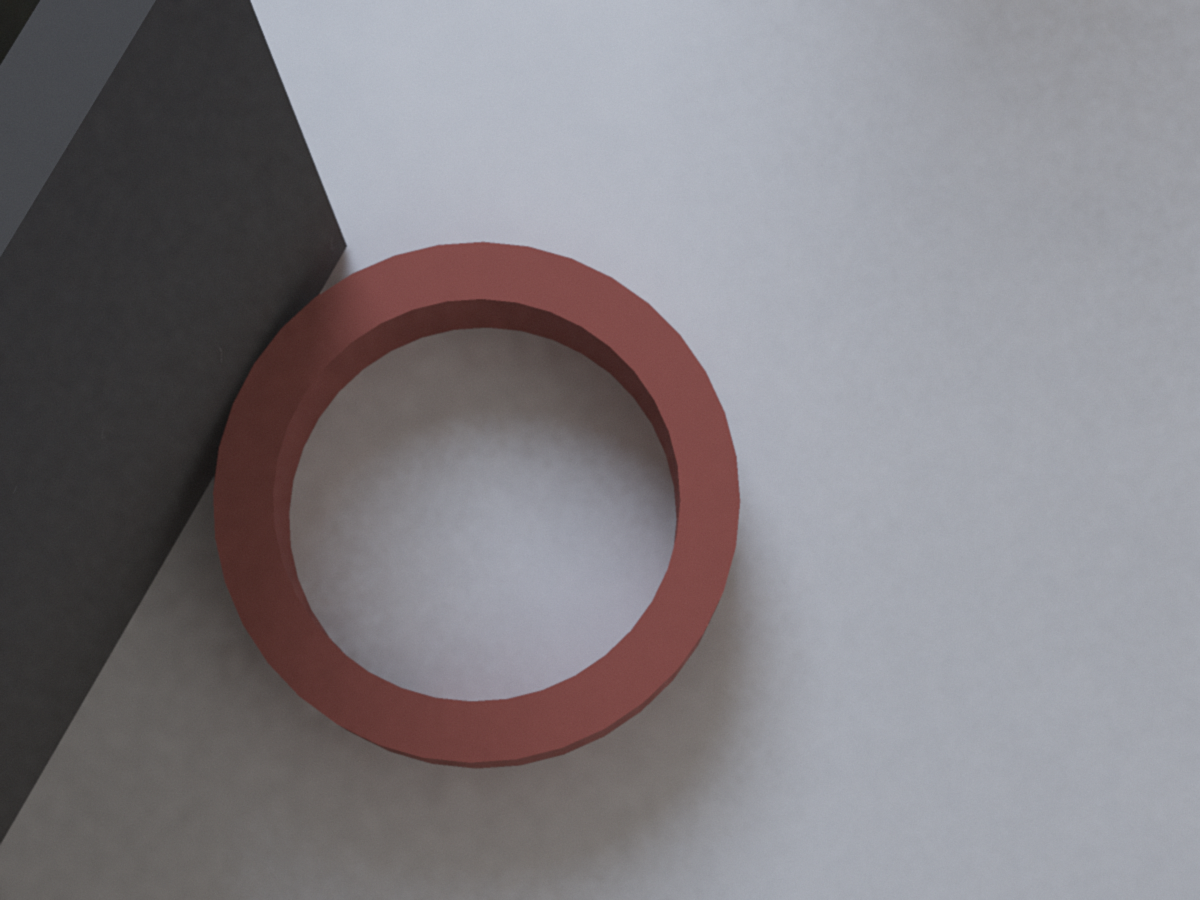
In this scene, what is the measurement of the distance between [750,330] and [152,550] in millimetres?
125

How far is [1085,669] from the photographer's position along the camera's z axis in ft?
1.526

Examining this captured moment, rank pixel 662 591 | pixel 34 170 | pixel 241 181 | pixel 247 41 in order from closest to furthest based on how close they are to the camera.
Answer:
1. pixel 34 170
2. pixel 247 41
3. pixel 241 181
4. pixel 662 591

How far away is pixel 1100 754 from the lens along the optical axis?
46.2 centimetres

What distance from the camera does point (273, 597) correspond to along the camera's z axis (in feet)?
1.455

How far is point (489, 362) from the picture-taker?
476 millimetres

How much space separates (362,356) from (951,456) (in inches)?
4.62

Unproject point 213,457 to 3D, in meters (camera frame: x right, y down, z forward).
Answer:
(-0.075, 0.001, 0.464)

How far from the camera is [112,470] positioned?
15.83 inches

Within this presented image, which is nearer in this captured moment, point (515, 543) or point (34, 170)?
point (34, 170)

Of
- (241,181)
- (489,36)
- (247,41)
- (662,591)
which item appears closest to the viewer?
(247,41)

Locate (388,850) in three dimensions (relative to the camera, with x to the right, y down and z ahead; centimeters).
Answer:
(-4.1, 7.7, 45.9)

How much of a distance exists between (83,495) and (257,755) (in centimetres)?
8.8

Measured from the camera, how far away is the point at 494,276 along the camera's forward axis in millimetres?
454

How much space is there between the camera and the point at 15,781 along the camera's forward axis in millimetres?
446

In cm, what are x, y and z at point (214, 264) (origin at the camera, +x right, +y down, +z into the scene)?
(-6.4, -3.1, 39.7)

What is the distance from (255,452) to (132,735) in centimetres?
6.2

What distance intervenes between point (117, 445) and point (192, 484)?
0.062m

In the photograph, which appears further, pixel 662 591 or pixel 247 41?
pixel 662 591

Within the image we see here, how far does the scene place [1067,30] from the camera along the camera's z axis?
48.8cm

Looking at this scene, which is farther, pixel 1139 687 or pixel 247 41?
pixel 1139 687

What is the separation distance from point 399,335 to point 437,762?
8.3cm

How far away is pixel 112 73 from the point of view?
0.309 metres
